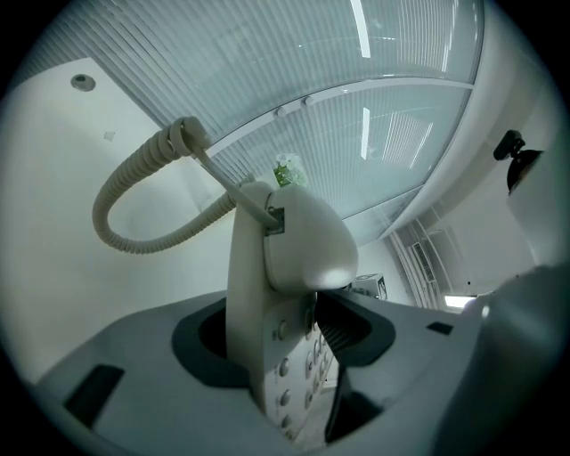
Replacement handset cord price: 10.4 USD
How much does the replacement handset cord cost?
The replacement handset cord costs 10.4 USD.

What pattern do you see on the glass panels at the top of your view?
The glass panels show a pattern of narrow parallel stripes.

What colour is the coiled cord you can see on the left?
The coiled cord is off-white.

Distance of the telephone seen at (283, 268) relative to the spot at pixel (394, 287) (centimetres)? Leave out the unit.
409

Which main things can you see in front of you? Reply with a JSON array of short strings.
["telephone handset", "coiled cord", "glass-fronted cabinet doors", "gripper fingers", "green and clear item"]

Work out how far the telephone seen at (283, 268) is from the camera's viewpoint. (in centimetres) Leave out the unit.
5

I want to know how far the spot at pixel (258, 216) is from the camera. (in centimetres) Leave out the unit.
6

